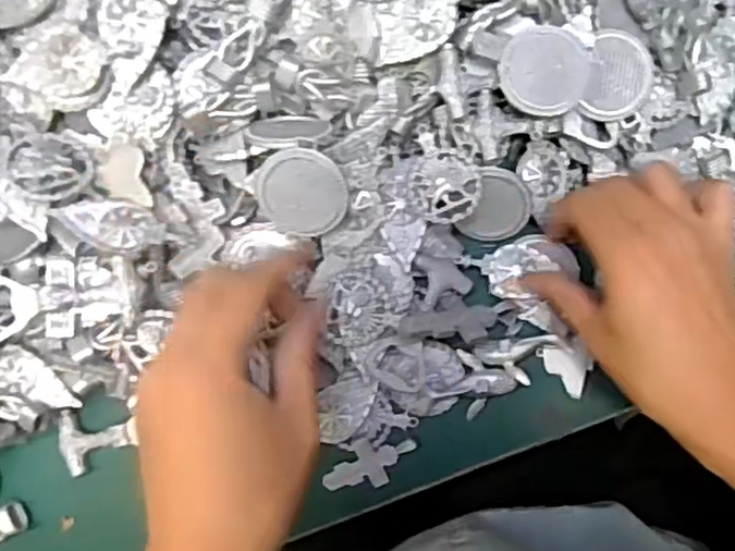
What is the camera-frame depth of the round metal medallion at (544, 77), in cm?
33.3
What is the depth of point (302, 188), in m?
0.330
